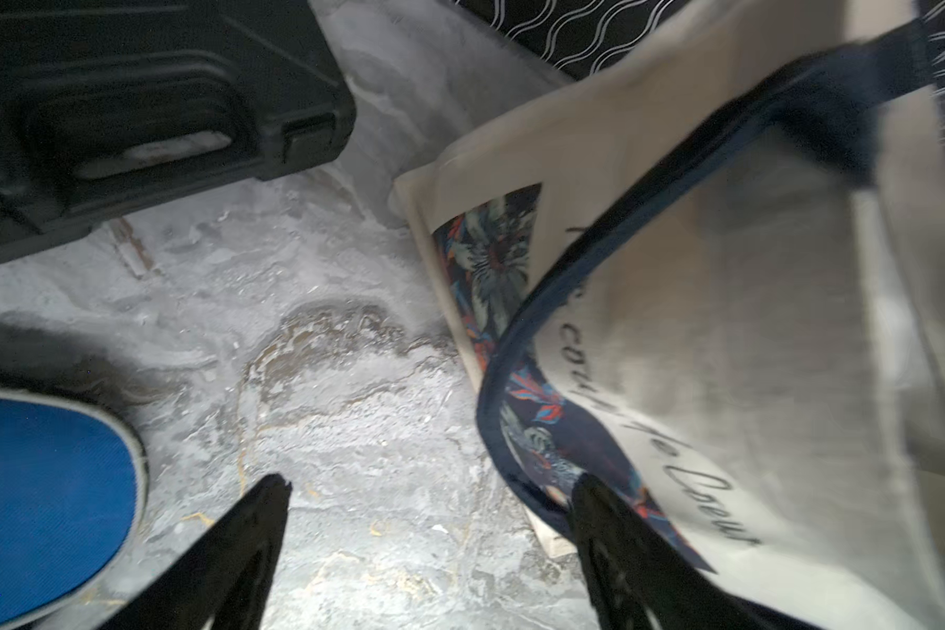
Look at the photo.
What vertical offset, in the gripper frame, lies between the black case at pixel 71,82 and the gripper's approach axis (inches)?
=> 3.9 inches up
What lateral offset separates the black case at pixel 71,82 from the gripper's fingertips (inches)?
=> 6.5 inches left
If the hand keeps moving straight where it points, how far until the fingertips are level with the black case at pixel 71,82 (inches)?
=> approximately 4.8 inches
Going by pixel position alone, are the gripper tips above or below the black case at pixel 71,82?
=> below
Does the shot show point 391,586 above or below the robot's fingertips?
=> below
